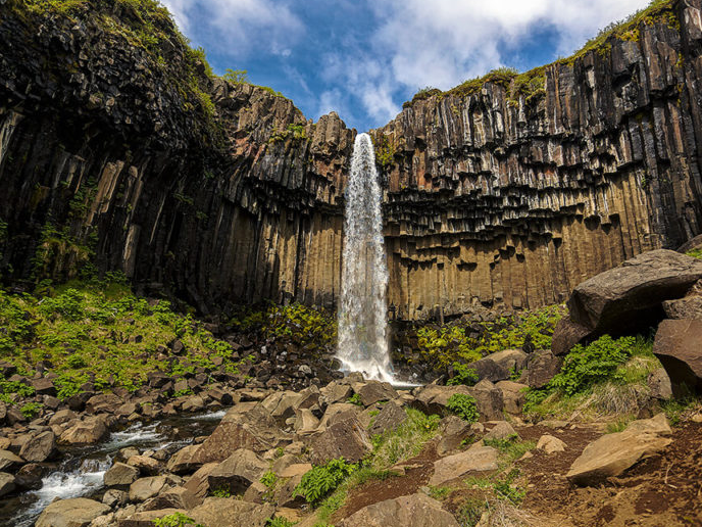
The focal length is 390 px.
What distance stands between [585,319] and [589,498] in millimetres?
6230

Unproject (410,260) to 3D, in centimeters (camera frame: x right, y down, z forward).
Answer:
(522, -23, 3396)

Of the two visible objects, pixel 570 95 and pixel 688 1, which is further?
pixel 570 95

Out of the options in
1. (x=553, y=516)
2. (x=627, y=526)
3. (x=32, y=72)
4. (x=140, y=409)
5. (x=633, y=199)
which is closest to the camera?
(x=627, y=526)

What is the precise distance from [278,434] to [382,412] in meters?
3.08

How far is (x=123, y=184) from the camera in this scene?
72.6 ft

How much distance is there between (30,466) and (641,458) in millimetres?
11238

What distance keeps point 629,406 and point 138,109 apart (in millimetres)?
24449

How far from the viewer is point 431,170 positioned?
1229 inches

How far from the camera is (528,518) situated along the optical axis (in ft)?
12.0

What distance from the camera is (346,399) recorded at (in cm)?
1202

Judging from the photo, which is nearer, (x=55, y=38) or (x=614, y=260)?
(x=55, y=38)

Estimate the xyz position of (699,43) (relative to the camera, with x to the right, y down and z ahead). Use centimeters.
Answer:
(1897, -1197, 2092)

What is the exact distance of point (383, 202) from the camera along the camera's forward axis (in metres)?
33.2

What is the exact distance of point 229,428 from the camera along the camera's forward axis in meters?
8.99

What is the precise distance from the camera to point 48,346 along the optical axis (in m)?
15.7

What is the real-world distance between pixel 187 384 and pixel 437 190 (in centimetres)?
2289

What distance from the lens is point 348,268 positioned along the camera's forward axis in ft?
109

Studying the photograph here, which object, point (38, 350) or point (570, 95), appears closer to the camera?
point (38, 350)

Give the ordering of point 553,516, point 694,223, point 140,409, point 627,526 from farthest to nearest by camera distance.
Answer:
point 694,223, point 140,409, point 553,516, point 627,526

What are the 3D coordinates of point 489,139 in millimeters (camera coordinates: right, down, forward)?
(10643, -9532, 29859)

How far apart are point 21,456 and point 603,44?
35.4 meters

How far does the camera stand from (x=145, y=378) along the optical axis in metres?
16.4
